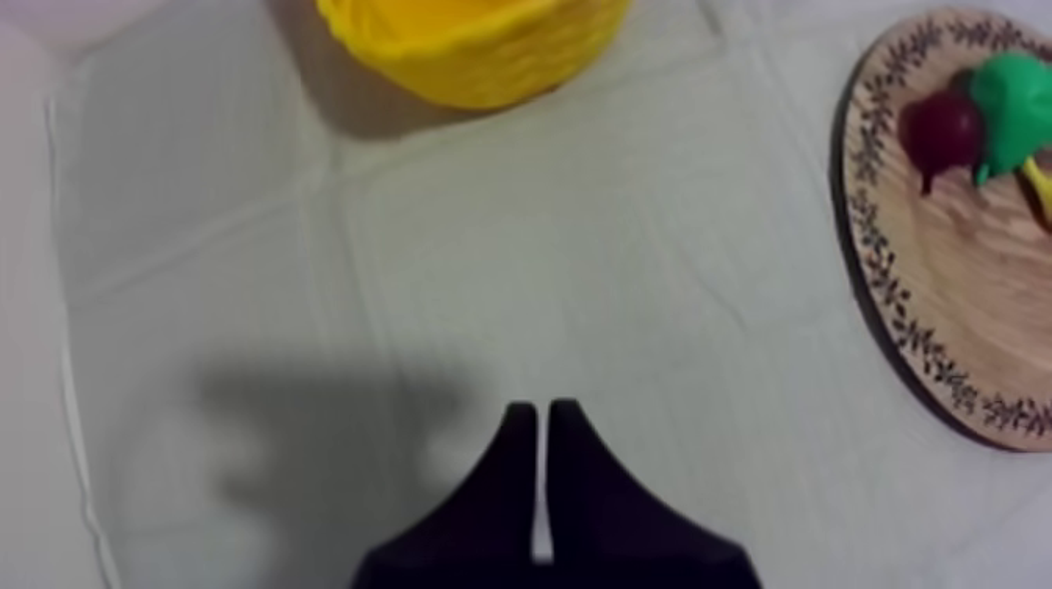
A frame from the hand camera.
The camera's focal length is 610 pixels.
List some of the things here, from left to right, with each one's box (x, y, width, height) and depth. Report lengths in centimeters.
- yellow basket: [316, 0, 313, 110]; 26.1 cm
- round wooden board: [831, 9, 221, 442]; 31.3 cm
- toy beet: [900, 91, 85, 103]; 29.7 cm
- toy beet: [969, 53, 83, 132]; 27.8 cm

